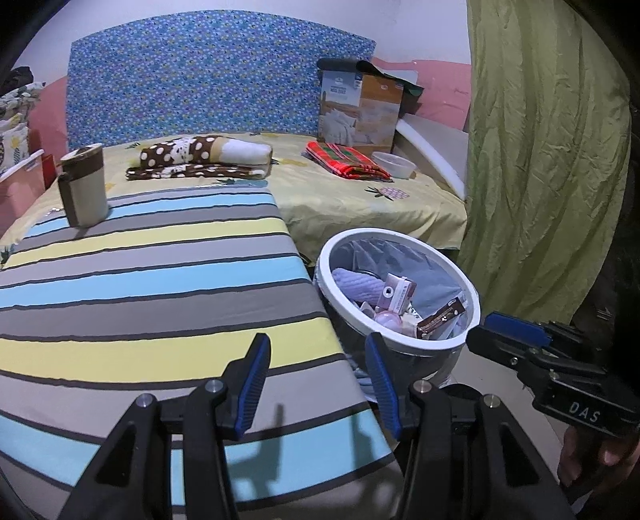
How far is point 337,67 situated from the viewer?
0.954 m

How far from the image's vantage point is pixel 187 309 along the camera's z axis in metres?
0.222

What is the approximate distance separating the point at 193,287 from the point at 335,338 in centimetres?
16.0

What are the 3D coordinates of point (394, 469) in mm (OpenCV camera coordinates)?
(59, 148, 138)

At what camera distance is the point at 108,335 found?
0.563ft

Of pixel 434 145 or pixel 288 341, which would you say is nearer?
pixel 288 341

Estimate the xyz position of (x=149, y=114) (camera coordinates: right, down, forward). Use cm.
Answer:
(-93.7, -90.2, 91.3)

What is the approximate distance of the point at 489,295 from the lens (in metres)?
0.852

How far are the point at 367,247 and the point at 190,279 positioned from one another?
283mm

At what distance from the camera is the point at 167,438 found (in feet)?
0.198

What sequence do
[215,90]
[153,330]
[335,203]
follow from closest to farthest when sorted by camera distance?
1. [153,330]
2. [335,203]
3. [215,90]

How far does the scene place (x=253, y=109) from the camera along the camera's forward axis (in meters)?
1.172

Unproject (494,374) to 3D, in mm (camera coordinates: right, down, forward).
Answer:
(774, 430, 806)

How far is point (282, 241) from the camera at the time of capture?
34.2 centimetres

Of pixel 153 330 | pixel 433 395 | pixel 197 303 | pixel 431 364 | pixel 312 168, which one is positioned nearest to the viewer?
pixel 433 395

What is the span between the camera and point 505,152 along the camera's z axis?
69.0 cm

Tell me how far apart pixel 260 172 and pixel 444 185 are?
855 millimetres

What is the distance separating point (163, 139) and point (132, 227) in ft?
3.589

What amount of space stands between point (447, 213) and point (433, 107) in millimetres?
742

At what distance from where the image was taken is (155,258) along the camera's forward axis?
26.6 cm

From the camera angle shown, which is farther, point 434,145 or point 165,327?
point 434,145

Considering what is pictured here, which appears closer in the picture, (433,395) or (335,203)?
(433,395)

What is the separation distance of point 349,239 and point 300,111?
4.367 feet
